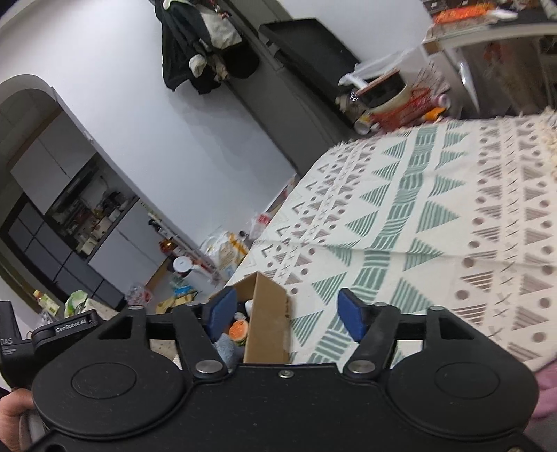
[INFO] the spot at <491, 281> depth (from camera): 25cm
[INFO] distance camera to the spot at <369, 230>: 49cm
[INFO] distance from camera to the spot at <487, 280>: 26cm
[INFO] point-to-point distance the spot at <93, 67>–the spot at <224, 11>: 84cm
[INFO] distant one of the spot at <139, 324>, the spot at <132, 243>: the spot at <132, 243>
